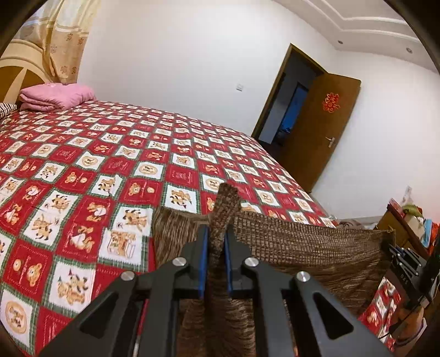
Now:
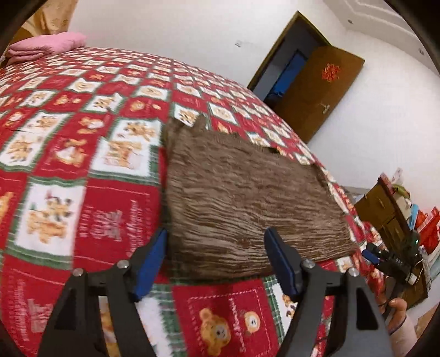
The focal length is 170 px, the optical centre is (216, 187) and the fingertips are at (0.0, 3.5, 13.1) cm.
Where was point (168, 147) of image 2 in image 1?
[155, 238]
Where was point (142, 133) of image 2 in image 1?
[136, 222]
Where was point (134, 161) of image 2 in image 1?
[130, 251]
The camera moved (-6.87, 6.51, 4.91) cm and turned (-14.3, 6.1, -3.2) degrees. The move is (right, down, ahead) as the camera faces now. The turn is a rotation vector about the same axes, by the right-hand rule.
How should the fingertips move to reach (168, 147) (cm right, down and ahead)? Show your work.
In image 1: (155, 238)
Lens distortion: too large to triangulate
Estimated depth ≈ 21.2 cm
Right of the camera ≈ -6.3 cm
Down from the camera ≈ -5.2 cm
Offset = (right, down, depth) − fingertips = (-6.3, -5.2, 21.2) − (0.0, 3.5, 13.1) = (-6.3, -8.7, 8.1) cm
Would closing now pinch that exact spot? no
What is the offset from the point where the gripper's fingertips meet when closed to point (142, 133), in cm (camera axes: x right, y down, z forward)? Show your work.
In image 1: (136, 222)
Lens distortion: too large to triangulate
Estimated depth ≈ 22.2 cm
Right of the camera ≈ -10.8 cm
Down from the camera ≈ -7.9 cm
Offset = (right, down, depth) − fingertips = (-10.8, -7.9, 22.2) − (0.0, 3.5, 13.1) = (-10.8, -11.4, 9.1) cm
Would closing now pinch that exact spot? no
